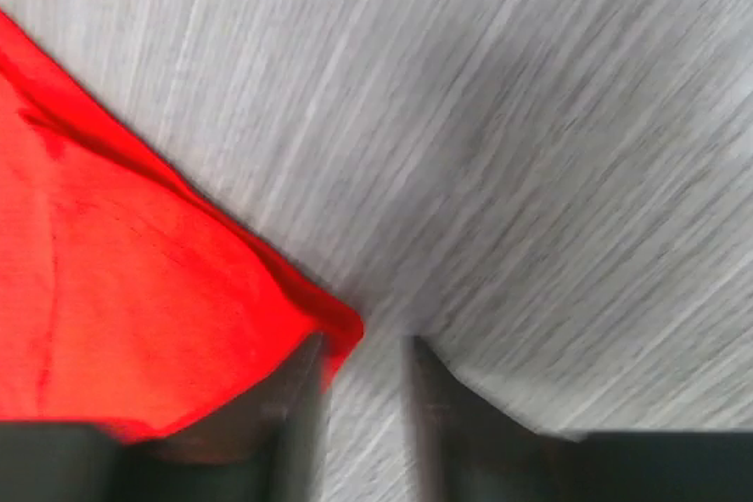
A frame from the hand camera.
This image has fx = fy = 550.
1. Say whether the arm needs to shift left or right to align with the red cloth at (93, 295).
left
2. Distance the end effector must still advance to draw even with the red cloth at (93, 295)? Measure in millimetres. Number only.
43
